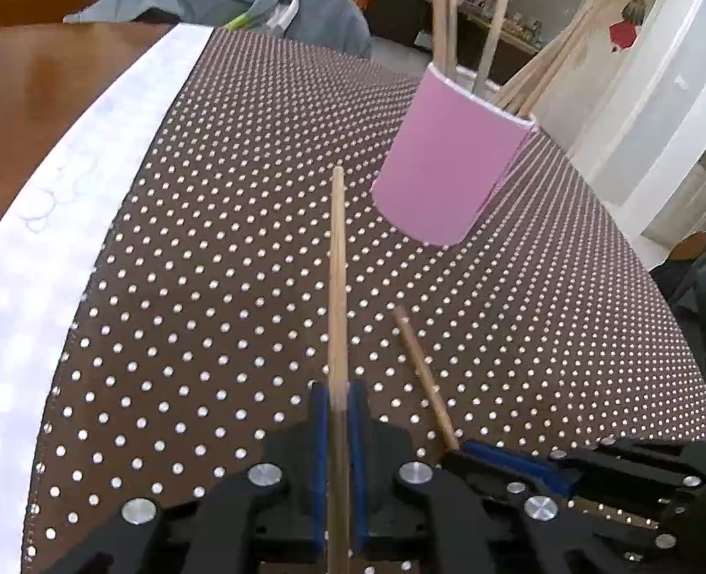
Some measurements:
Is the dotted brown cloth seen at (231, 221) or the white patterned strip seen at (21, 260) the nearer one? The white patterned strip.
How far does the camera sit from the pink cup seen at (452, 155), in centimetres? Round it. 23 centimetres.
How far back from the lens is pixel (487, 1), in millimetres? 3586 millimetres.
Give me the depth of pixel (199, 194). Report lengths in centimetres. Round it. 23 centimetres.
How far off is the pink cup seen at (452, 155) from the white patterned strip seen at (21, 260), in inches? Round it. 10 inches.
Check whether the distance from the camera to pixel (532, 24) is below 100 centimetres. No.
